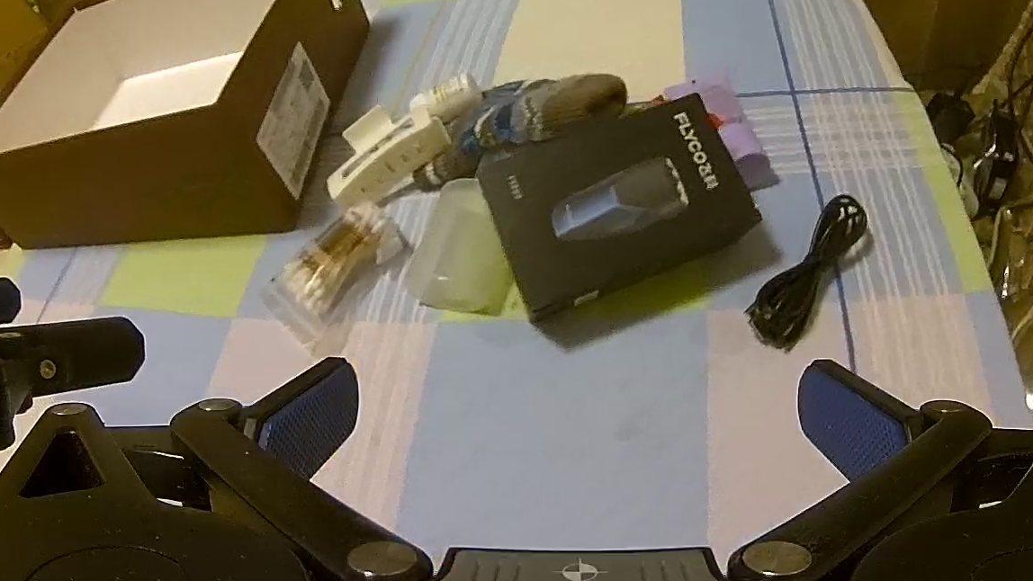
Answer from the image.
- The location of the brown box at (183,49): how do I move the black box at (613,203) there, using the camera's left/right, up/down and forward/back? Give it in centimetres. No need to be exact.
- left by 42cm, then up by 16cm, then forward by 26cm
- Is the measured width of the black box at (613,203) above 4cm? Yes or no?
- yes
